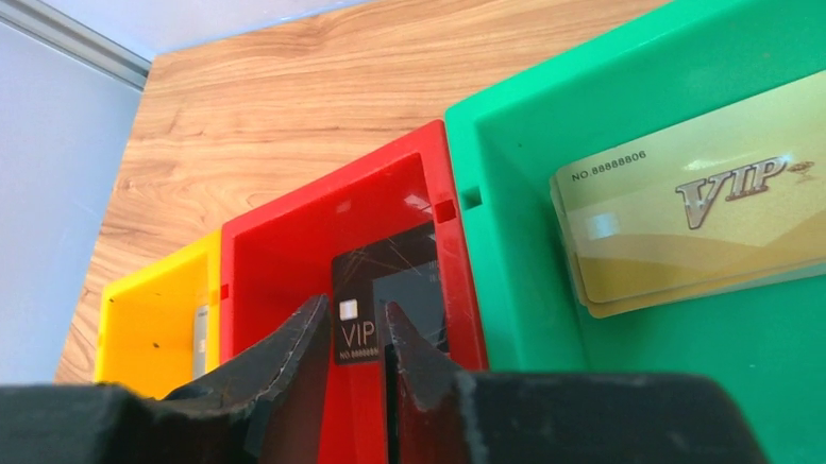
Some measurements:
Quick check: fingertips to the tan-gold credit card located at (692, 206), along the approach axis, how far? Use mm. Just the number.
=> 24
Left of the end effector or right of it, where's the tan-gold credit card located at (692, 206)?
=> right
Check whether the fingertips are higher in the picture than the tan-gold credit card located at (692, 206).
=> no
